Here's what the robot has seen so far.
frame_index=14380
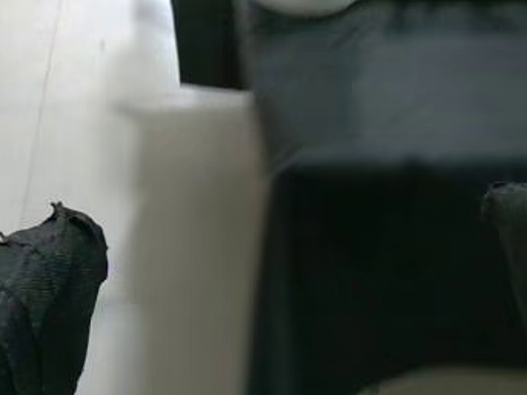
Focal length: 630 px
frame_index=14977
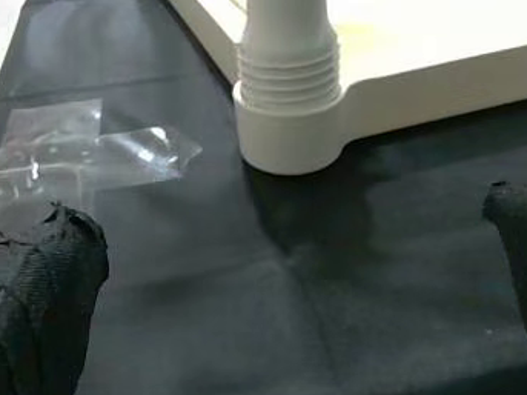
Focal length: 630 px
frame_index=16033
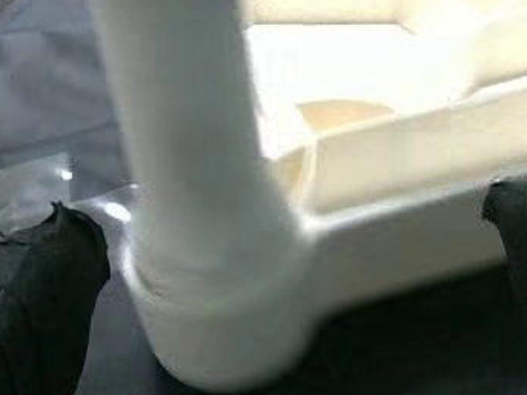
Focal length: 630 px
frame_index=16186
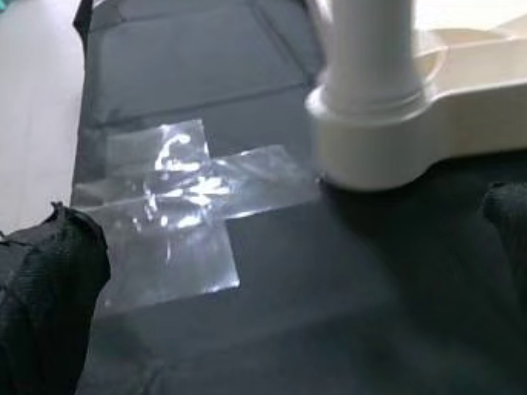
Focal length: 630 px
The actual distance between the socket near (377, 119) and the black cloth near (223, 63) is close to 20.5 cm.
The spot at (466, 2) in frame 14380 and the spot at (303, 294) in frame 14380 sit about 15.4 cm from each other.
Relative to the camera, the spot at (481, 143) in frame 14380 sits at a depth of 21.8 cm.
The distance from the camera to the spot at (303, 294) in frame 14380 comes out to 23.0 cm.
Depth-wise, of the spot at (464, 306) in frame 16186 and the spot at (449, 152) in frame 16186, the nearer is the spot at (464, 306) in frame 16186.
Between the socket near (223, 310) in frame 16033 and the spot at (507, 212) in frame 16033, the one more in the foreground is the spot at (507, 212) in frame 16033.
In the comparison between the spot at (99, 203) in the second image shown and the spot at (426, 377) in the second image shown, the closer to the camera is the spot at (426, 377) in the second image shown.
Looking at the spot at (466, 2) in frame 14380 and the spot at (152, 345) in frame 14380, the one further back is the spot at (152, 345) in frame 14380.
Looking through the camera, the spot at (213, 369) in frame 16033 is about 19.1 cm away.
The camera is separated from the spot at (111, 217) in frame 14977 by 28.3 cm.
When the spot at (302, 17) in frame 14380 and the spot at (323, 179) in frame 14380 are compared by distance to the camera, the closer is the spot at (323, 179) in frame 14380.
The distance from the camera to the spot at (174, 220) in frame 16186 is 29.6 cm.
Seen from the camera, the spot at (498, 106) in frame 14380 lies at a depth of 23.1 cm.
